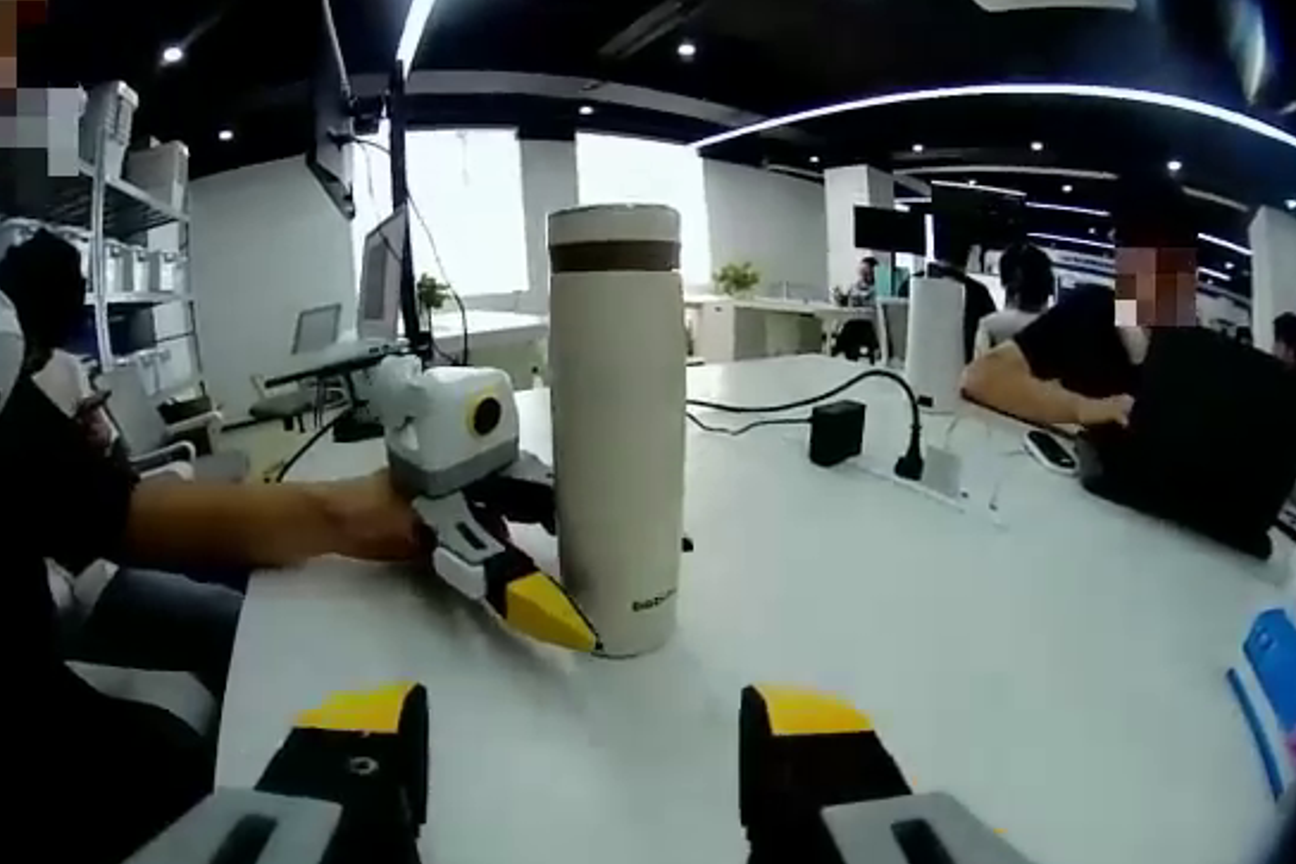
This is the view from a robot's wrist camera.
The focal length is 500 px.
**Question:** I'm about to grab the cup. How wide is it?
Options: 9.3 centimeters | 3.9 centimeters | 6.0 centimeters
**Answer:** 6.0 centimeters

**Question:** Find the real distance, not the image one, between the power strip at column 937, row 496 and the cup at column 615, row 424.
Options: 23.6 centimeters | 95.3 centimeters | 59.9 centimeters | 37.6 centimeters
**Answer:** 37.6 centimeters

